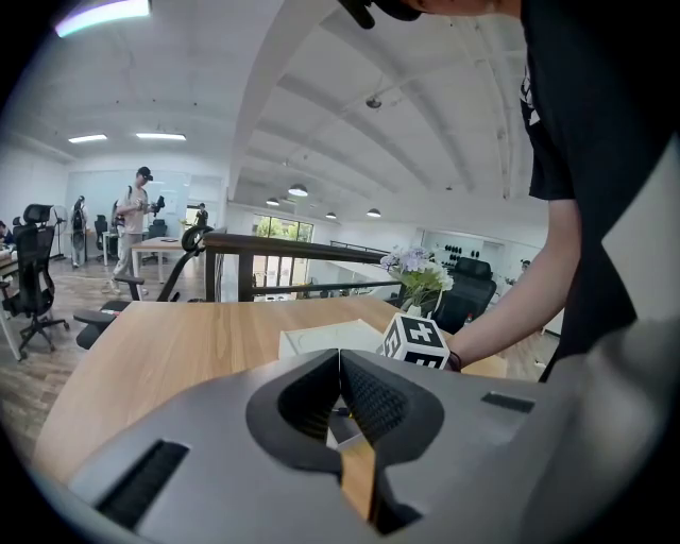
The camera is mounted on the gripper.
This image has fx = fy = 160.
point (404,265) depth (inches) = 20.4
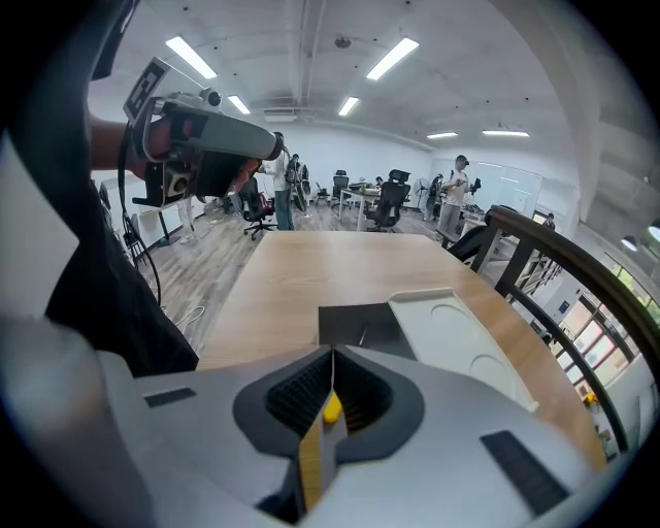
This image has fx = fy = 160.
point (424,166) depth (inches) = 181.1
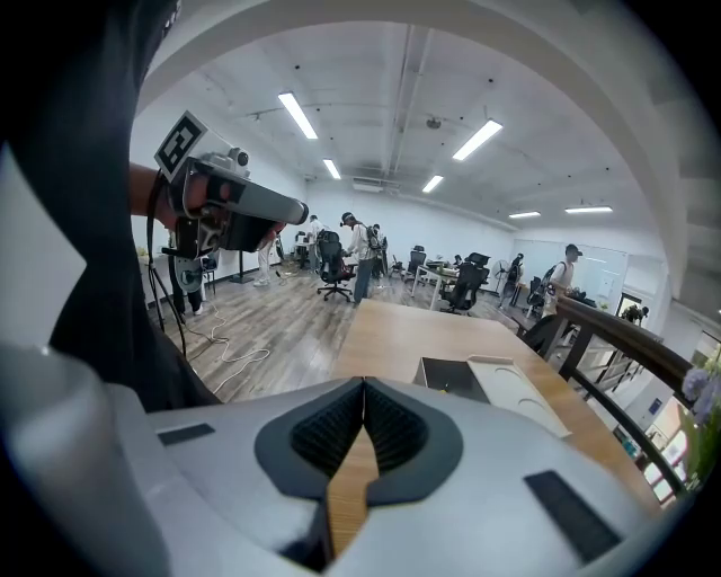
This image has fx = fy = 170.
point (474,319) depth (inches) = 32.5
